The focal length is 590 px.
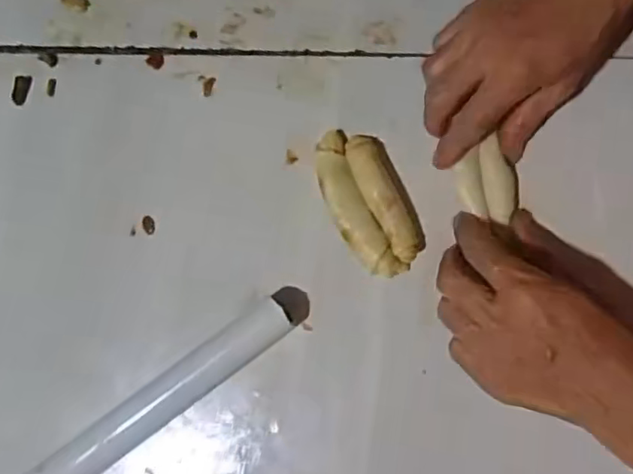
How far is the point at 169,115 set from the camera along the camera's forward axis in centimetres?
50.6

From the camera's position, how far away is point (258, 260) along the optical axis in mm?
512

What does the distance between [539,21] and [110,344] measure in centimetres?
38.0

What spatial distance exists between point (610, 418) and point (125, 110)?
41.5 centimetres

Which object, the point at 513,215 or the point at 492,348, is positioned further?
the point at 513,215

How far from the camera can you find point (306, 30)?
1.357 feet

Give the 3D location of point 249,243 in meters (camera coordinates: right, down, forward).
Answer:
(-0.053, 0.004, 0.514)

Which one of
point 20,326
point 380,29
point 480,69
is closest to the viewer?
point 480,69

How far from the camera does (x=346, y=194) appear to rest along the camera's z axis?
383 millimetres

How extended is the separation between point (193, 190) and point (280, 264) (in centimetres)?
9.7

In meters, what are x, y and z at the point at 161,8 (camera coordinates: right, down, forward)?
(-0.111, -0.167, 0.431)

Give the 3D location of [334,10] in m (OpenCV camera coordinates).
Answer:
(0.013, -0.164, 0.414)

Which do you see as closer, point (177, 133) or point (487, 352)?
point (487, 352)

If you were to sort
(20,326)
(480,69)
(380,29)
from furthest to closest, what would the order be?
(20,326) > (380,29) > (480,69)

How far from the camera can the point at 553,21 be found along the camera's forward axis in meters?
0.306

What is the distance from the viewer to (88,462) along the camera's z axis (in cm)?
39.2

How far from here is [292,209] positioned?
516mm

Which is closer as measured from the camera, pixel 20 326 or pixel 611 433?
pixel 611 433

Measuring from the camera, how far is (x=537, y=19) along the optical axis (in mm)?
308

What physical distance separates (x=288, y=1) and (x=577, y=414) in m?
0.328

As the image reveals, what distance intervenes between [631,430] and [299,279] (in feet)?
0.925

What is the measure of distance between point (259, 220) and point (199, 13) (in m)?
0.176

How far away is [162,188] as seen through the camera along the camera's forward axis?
51.3 cm
